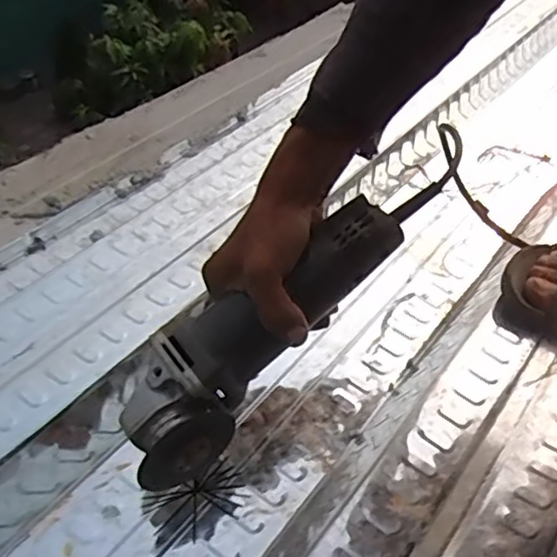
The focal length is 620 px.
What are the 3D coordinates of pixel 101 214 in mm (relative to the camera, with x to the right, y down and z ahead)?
(-197, -70, 714)

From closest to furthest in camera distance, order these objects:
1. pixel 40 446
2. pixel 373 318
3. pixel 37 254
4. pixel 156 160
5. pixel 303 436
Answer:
pixel 40 446 → pixel 303 436 → pixel 373 318 → pixel 37 254 → pixel 156 160

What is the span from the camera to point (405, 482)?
16.79 inches

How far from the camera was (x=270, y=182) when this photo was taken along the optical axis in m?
0.442

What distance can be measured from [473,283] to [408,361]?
5.12 inches

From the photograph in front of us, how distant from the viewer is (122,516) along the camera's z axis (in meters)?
0.454

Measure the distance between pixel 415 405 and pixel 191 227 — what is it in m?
0.281

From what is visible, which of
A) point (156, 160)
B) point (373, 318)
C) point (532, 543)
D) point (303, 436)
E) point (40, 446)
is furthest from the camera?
point (156, 160)

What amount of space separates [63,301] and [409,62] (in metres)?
0.343

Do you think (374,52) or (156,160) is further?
(156,160)

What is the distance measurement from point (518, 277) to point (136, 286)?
1.125 ft

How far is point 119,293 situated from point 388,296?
26.1cm

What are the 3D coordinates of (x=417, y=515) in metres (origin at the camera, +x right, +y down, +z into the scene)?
(0.096, 0.162, 0.414)

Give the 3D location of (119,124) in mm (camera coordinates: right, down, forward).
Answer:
(-201, -195, 822)

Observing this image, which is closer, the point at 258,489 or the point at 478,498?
the point at 478,498

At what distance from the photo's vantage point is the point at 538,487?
0.428 metres

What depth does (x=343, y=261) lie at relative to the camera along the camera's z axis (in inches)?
17.90

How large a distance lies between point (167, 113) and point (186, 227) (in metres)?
0.294

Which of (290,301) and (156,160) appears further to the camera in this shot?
(156,160)

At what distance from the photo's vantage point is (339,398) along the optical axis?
53.0 cm

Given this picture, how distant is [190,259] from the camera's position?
582mm

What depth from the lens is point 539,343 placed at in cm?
52.7

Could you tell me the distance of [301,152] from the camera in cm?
43.9
